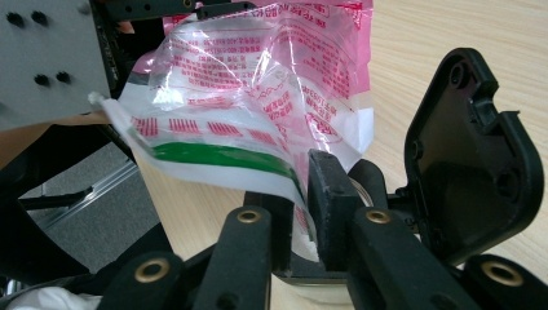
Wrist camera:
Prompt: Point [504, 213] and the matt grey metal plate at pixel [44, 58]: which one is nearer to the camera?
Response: point [504, 213]

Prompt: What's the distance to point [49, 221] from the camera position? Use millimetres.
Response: about 1230 mm

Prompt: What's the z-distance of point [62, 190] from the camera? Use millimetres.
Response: about 1354 mm

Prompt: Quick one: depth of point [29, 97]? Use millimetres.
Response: about 105 mm

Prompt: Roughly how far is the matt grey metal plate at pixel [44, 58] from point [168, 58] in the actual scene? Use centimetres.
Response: about 5.9 cm

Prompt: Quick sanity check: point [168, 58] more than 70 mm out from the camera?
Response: yes

